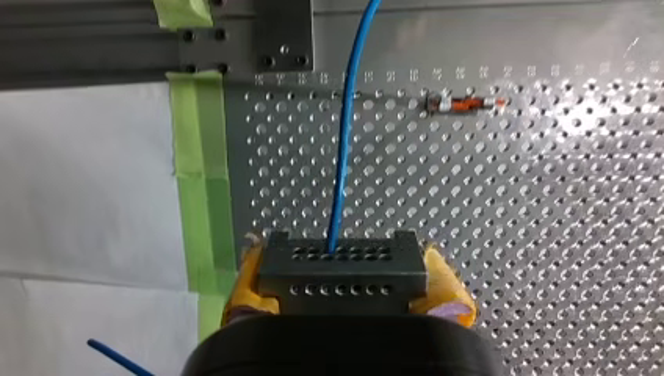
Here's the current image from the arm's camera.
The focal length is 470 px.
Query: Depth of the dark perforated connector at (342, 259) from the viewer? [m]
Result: The camera is 0.125 m from the dark perforated connector at (342, 259).
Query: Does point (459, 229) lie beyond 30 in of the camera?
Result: Nope.
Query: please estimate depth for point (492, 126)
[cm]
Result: Roughly 42.0 cm.
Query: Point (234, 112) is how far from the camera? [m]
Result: Looks like 0.438 m.
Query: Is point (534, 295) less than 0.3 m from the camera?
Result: Nope.
